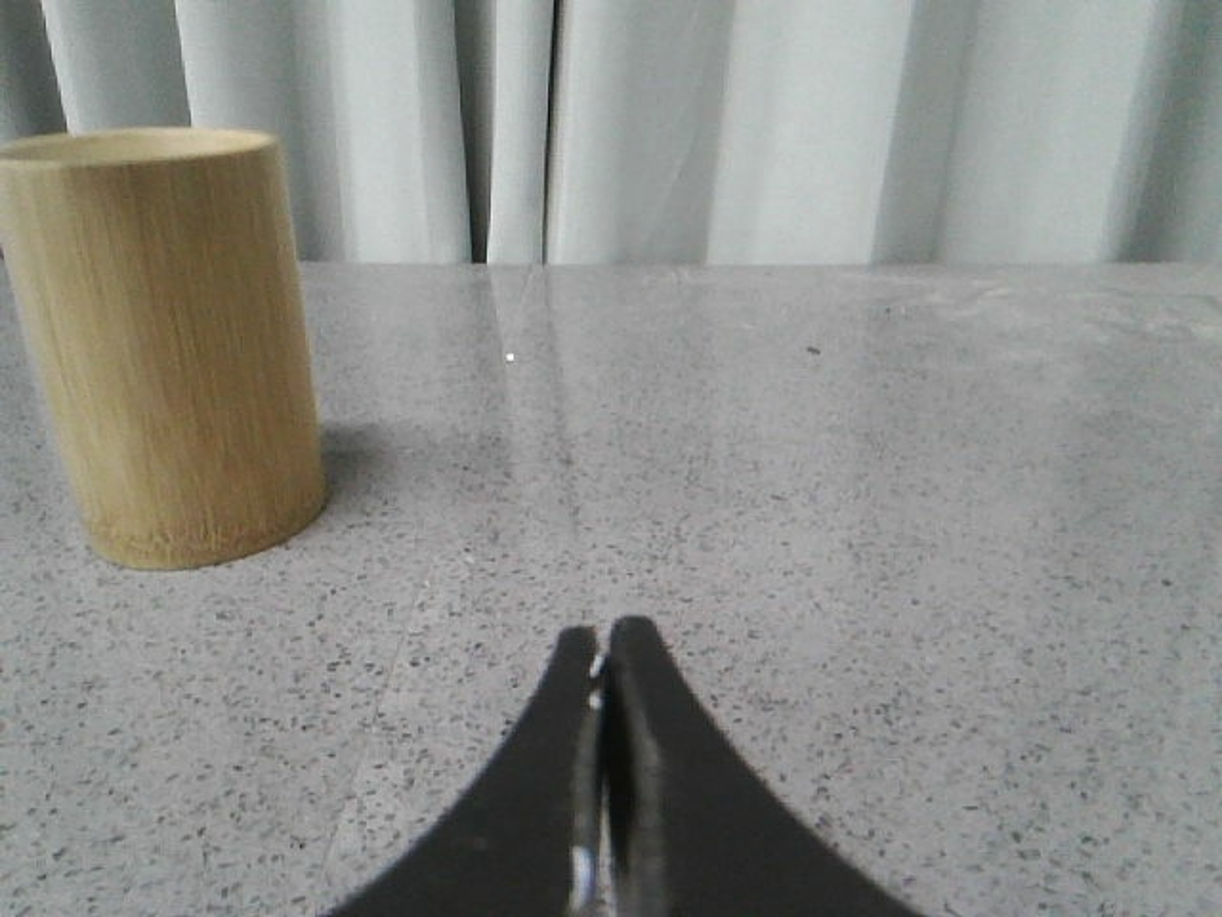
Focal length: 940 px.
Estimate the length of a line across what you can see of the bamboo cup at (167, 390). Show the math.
Real size ≈ 14.5 cm
Edges: (132, 130), (191, 565)
Size in the image = sqrt((191 - 132)^2 + (565 - 130)^2) = 439 px
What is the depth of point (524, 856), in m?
0.07
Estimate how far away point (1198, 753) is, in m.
0.23
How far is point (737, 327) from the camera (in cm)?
53.5
